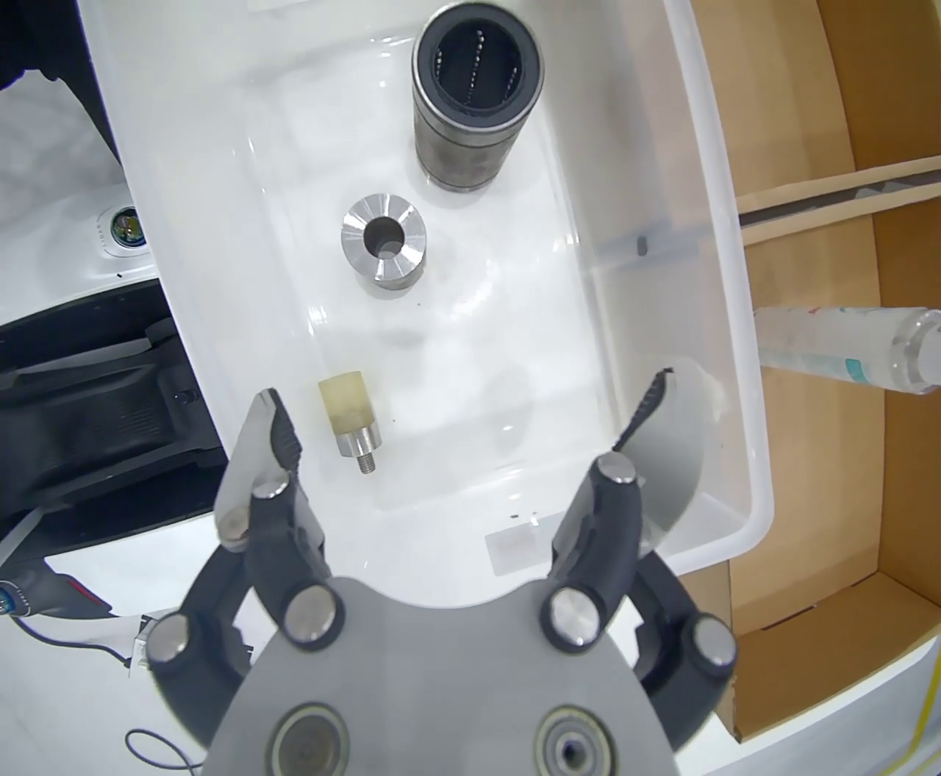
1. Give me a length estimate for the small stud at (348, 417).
Maybe 6.4cm.
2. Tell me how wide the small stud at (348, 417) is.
I'd put it at 2.6cm.
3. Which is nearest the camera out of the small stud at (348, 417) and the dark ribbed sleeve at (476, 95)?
the dark ribbed sleeve
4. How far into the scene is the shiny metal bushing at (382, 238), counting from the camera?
About 16.9cm from the camera.
